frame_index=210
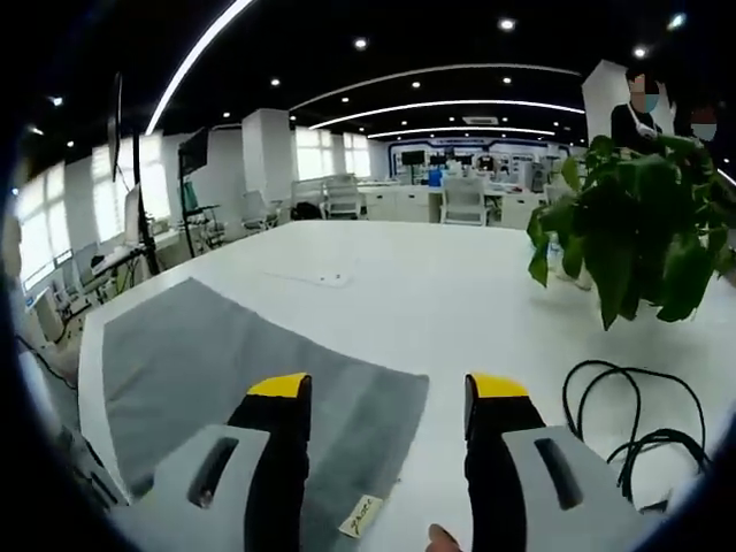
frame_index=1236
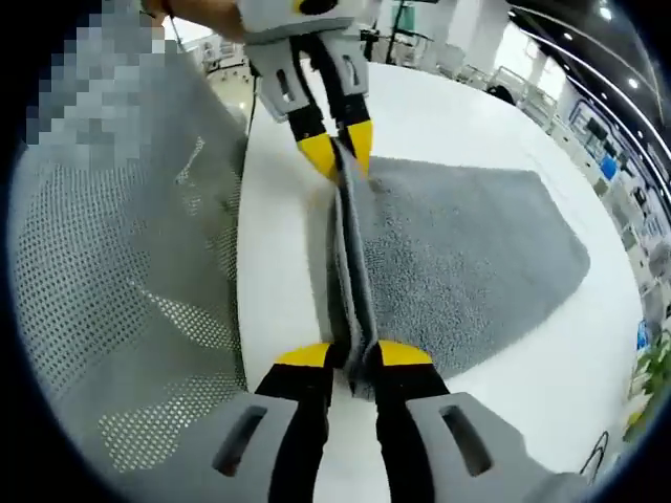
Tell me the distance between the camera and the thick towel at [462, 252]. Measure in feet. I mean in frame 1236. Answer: I'd say 0.5 feet.
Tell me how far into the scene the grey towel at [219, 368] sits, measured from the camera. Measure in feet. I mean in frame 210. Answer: I'd say 0.8 feet.
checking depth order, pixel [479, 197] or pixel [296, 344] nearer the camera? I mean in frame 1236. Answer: The closer one is pixel [296, 344].
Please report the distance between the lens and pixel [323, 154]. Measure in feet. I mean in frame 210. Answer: I'd say 18.8 feet.
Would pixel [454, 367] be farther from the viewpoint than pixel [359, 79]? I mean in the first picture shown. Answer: no
